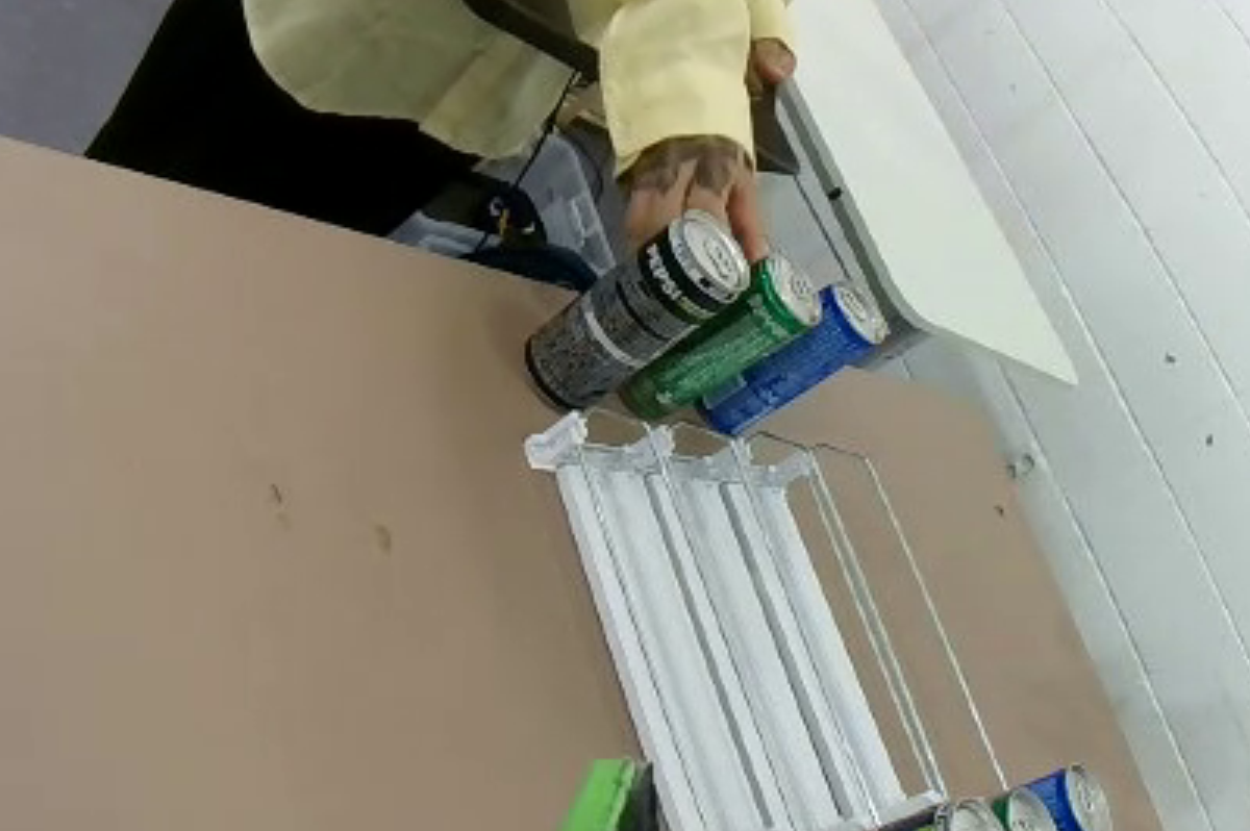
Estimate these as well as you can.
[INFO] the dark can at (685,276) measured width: 5.2 centimeters
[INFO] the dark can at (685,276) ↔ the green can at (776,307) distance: 8.7 centimeters
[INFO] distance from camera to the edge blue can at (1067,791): 60.7 centimeters
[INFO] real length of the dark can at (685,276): 14.3 centimeters
